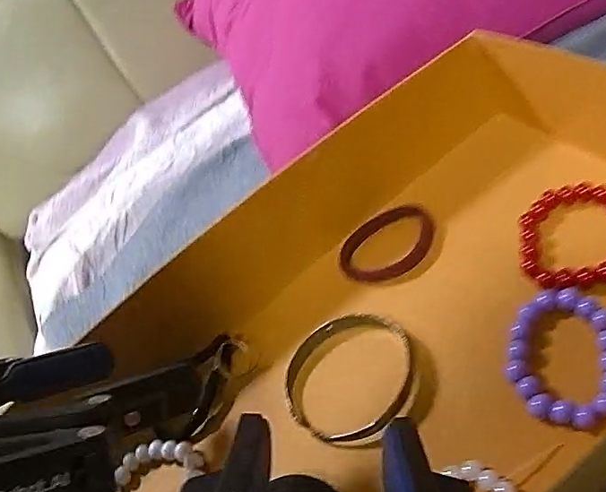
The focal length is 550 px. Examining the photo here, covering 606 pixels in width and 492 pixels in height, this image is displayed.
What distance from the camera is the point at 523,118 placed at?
30.3 cm

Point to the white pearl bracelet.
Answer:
[146,476]

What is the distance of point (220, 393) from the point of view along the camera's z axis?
0.879 feet

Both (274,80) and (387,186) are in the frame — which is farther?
(274,80)

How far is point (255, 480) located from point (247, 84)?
0.320 metres

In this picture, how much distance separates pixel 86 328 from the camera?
14.72 inches

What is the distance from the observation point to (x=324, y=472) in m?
0.213

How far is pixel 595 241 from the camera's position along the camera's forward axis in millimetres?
229

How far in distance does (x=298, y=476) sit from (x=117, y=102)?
482mm

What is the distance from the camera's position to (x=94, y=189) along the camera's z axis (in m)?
0.539

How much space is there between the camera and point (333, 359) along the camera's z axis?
0.251 m

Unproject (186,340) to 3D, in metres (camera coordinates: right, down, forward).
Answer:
(-0.062, 0.050, 0.289)

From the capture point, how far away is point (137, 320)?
0.888 feet

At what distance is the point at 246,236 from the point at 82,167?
37.4 centimetres

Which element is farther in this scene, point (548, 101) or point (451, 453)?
point (548, 101)

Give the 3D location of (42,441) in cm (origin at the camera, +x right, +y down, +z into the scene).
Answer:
(-7.4, 5.4, 13.6)

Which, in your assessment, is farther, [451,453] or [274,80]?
[274,80]

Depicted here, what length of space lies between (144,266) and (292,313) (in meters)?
0.147
